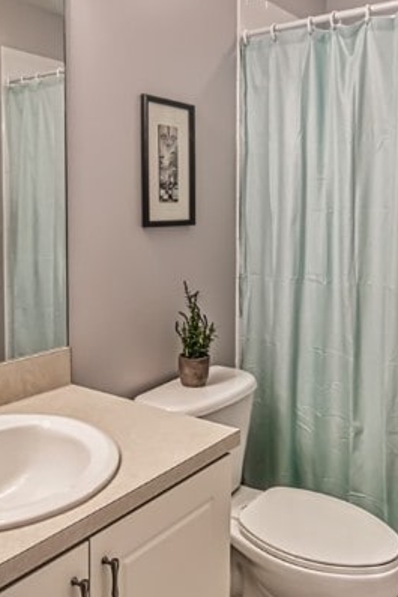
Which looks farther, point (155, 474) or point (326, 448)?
point (326, 448)

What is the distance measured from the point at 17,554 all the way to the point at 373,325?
152 cm

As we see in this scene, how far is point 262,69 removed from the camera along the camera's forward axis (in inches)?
87.8

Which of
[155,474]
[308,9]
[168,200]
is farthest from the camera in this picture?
[308,9]

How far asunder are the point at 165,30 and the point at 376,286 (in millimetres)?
1124

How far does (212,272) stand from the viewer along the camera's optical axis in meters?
2.25

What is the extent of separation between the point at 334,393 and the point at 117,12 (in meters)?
1.49

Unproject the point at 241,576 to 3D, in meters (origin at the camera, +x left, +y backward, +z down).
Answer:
(-0.13, -1.94, 0.87)

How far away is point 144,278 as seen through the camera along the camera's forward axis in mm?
1917

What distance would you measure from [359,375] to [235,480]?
579mm

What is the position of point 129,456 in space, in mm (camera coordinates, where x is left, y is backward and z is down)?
(137, -1191, 307)

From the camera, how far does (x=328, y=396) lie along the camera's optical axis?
221 cm

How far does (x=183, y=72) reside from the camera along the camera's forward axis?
200 cm

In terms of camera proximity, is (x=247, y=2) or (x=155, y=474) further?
(x=247, y=2)

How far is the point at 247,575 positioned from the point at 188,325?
2.62ft

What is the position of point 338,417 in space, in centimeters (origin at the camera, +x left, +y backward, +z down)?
(-51, -220, 42)

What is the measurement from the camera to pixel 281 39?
2172 mm

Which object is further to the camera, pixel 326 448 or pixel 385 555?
pixel 326 448

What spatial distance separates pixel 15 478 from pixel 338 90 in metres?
1.64

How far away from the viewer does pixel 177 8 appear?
6.34 feet

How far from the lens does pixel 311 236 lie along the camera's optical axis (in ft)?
7.17

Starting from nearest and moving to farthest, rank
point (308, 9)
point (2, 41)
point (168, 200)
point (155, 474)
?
point (155, 474) → point (2, 41) → point (168, 200) → point (308, 9)

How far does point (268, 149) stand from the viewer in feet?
7.43
